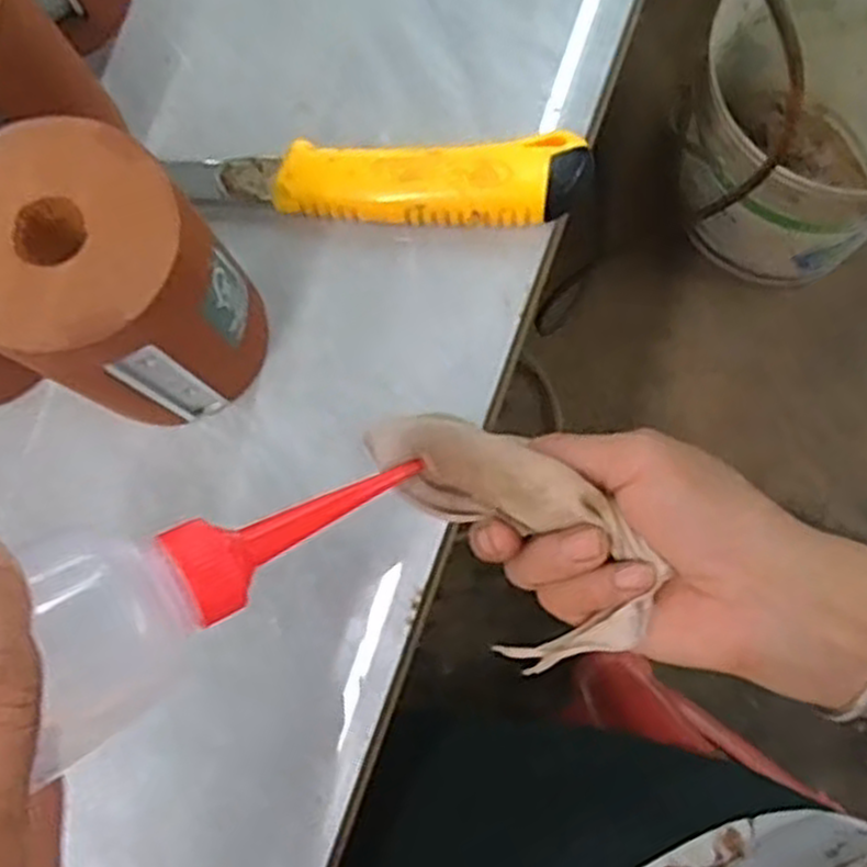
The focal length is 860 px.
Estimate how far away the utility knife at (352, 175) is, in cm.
37.2
